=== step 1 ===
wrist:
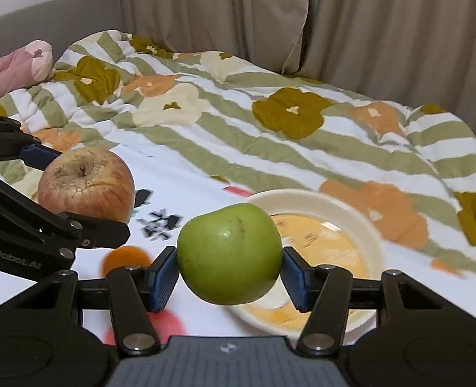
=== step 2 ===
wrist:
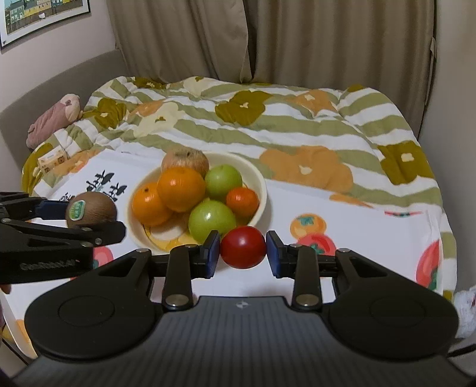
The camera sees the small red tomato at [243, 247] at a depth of 13 cm.
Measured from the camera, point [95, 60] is 114 cm away.
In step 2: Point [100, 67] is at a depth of 119 cm.
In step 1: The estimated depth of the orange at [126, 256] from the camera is 29 cm.
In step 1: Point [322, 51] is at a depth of 115 cm.
